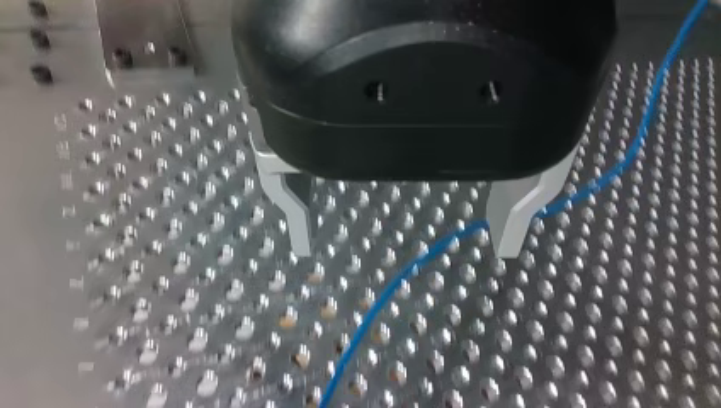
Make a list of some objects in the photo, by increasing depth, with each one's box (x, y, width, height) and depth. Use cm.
1. black screw: [31, 65, 22, 20], 28.0 cm
2. black screw: [112, 48, 21, 22], 29.5 cm
3. black screw: [29, 29, 22, 22], 29.8 cm
4. black screw: [168, 46, 21, 20], 30.8 cm
5. metal bracket: [95, 0, 99, 87], 31.4 cm

